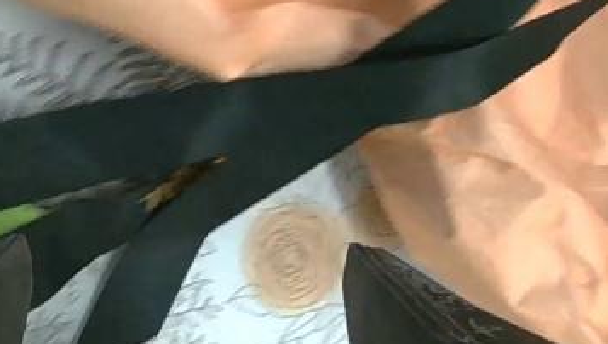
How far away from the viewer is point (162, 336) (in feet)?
0.794

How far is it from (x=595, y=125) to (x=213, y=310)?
14.5 cm

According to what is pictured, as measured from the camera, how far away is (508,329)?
102 millimetres

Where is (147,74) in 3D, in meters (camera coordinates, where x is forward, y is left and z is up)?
(0.244, 0.053, 0.033)

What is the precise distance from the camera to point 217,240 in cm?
25.3

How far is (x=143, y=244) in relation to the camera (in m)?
0.234

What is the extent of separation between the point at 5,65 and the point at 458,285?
6.48 inches

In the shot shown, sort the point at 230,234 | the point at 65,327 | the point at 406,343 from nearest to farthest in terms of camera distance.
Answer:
the point at 406,343 < the point at 65,327 < the point at 230,234

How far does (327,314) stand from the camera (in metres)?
0.272

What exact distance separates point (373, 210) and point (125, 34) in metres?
0.129

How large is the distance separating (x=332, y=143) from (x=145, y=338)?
90mm

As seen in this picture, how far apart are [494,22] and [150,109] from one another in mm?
95

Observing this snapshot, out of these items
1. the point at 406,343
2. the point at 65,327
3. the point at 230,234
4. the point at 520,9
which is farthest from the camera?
the point at 230,234

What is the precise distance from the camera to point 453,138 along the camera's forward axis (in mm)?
232

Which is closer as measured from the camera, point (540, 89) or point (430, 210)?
point (430, 210)

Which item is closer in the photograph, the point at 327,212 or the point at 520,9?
the point at 520,9

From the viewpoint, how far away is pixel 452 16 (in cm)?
19.8

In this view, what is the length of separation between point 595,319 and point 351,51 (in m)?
0.119

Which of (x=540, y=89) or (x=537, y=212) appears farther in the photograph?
(x=540, y=89)

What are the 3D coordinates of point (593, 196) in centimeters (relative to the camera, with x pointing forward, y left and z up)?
(26.1, -9.6, -0.8)

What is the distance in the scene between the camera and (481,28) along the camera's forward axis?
0.202 metres

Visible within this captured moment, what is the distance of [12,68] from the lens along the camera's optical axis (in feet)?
0.731

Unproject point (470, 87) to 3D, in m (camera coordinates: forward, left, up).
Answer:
(0.208, -0.044, 0.023)
